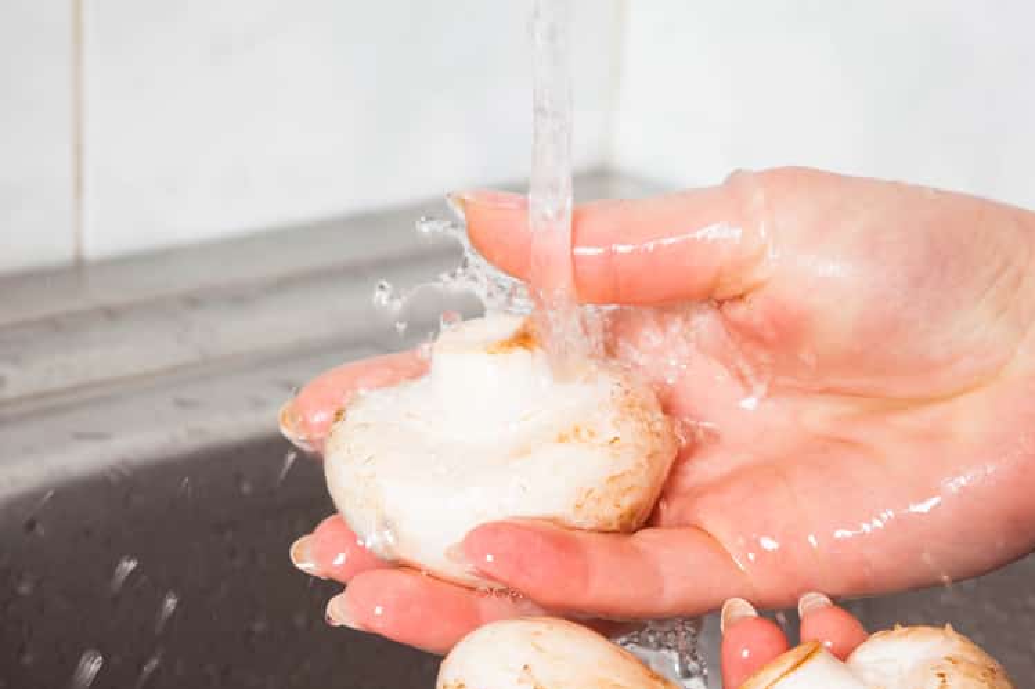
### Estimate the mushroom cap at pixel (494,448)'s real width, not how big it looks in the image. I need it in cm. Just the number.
6.2

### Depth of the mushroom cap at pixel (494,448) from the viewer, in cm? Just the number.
47.1

